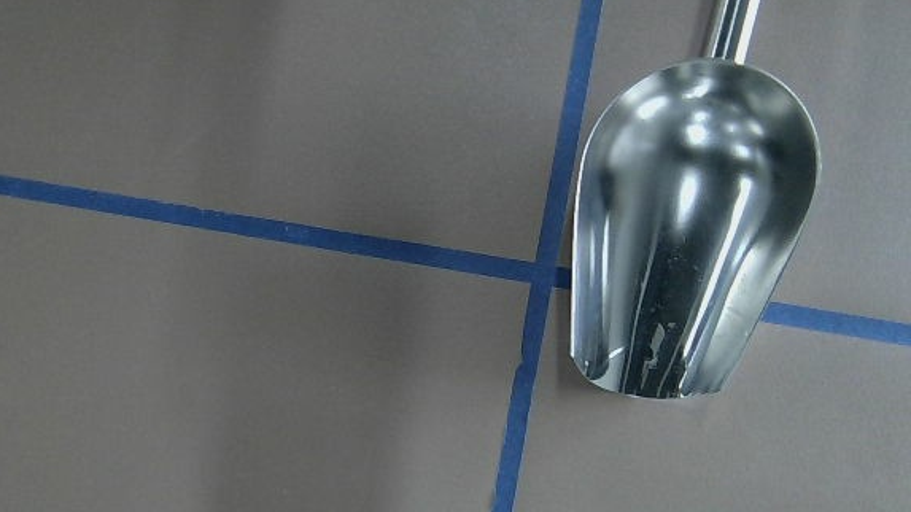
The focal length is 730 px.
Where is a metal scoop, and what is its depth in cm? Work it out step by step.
Position in the image: (689, 226)
Opposite edges: (592, 129), (809, 211)
Apparent size = √((809 − 592)² + (211 − 129)²) = 232 px
Physical size ≈ 9.7 cm
Distance from the camera = focal length × physical size / apparent size = 730 × 9.7 / 232 = 30.5 cm
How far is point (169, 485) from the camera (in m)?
0.362
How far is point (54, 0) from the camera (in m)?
0.372
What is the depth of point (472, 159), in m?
0.355
